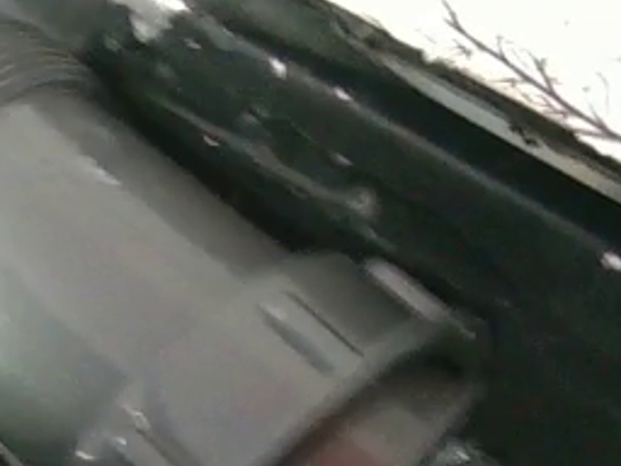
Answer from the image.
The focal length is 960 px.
The spot at 66,355 has a depth from the camera of 12 cm.
The depth of the spot at 44,256 is 12 cm.
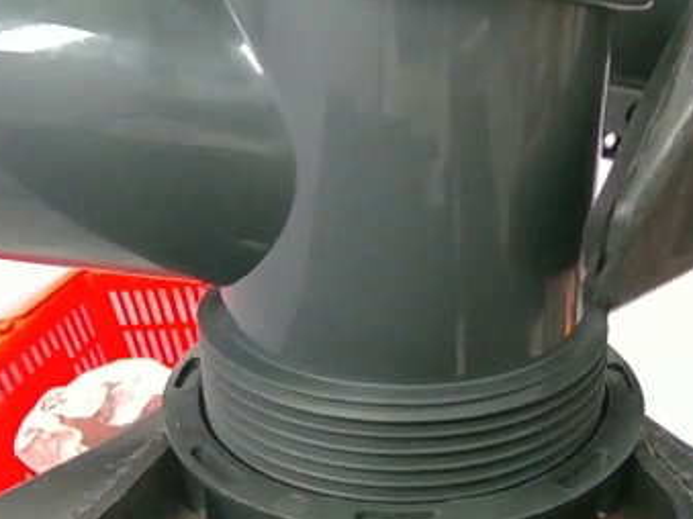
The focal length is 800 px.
The spot at 232,72 has a depth from the camera of 9 cm.
The depth of the spot at 272,313 is 10 cm.
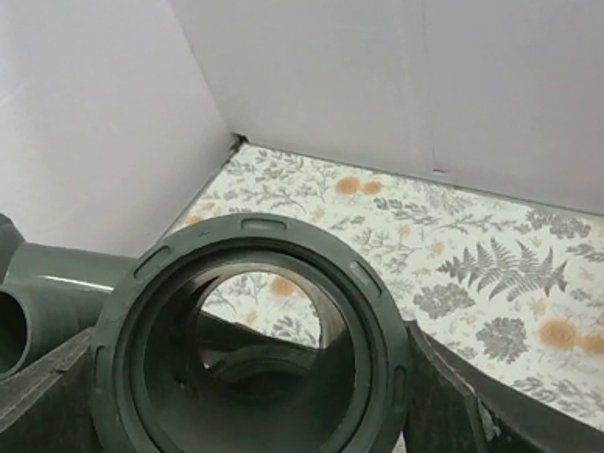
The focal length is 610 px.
The spot at 523,129 has a depth from the camera of 80 cm.
The depth of the spot at 276,226 is 13 cm.
